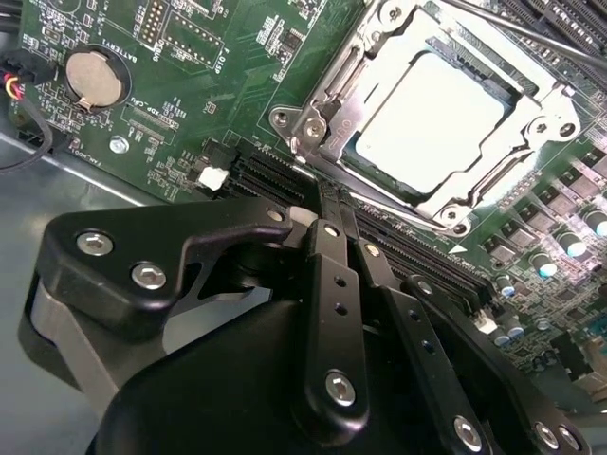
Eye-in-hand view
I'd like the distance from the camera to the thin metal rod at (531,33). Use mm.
123 millimeters
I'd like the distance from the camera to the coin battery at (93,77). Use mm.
136 millimeters
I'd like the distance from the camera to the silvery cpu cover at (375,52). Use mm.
127 millimeters
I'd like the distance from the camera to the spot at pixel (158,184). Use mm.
167 millimeters
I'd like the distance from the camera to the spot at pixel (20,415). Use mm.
248 millimeters
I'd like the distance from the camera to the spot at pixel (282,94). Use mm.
141 millimeters
